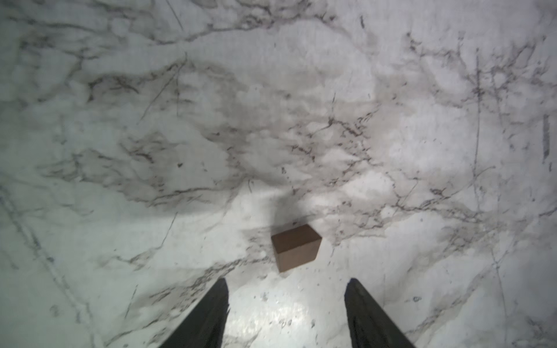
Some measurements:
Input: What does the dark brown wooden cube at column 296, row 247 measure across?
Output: 32 millimetres
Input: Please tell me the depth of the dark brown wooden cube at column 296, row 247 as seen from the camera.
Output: 124 millimetres
